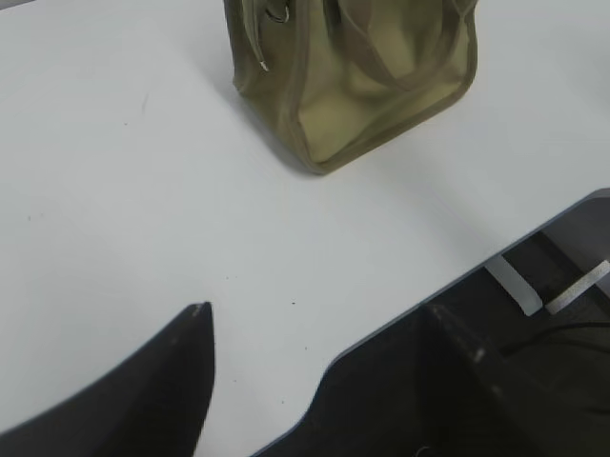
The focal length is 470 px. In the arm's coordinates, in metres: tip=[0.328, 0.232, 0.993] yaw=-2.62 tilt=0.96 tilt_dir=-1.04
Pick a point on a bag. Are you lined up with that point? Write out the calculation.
Bag: at (381, 86)
Where the gripper would land, going straight down: (309, 454)
Error right in the picture ≈ 0.064 m
Error up in the picture ≈ 0.290 m
Picture right, in the arm's axes = (cos(yaw), sin(yaw)) = (cos(-2.62), sin(-2.62)) = (-0.867, -0.498)
Picture up, in the arm's axes = (-sin(yaw), cos(yaw)) = (0.498, -0.867)
Move = error right × picture right + error up × picture up = 0.064 × (-0.867, -0.498) + 0.290 × (0.498, -0.867) = (0.089, -0.283) m
New position = tip + move = (0.328, 0.232) + (0.089, -0.283) = (0.417, -0.051) m
Distance to move = √(0.089² + (-0.283)²) = 0.297 m
Lined up (within 0.02 m)? 0.297 ≥ 0.02, so no
